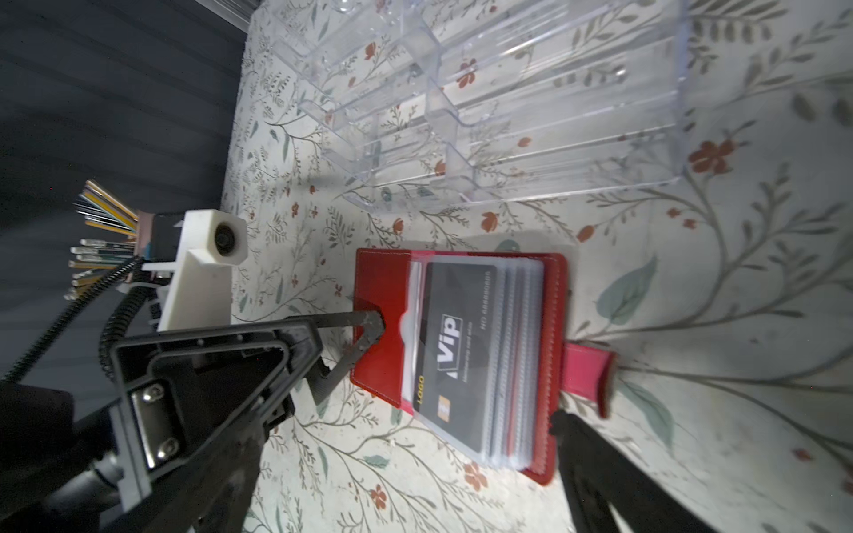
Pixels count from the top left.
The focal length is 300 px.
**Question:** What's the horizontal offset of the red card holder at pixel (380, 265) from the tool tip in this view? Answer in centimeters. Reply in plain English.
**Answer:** Laterally, the red card holder at pixel (380, 265) lies away from the gripper tips by 2.7 cm left.

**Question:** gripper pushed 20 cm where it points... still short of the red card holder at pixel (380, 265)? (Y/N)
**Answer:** N

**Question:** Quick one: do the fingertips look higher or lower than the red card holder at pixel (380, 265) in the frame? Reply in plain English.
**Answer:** In the frame, the fingertips appear lower than the red card holder at pixel (380, 265).

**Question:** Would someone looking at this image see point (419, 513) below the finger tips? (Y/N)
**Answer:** Y.

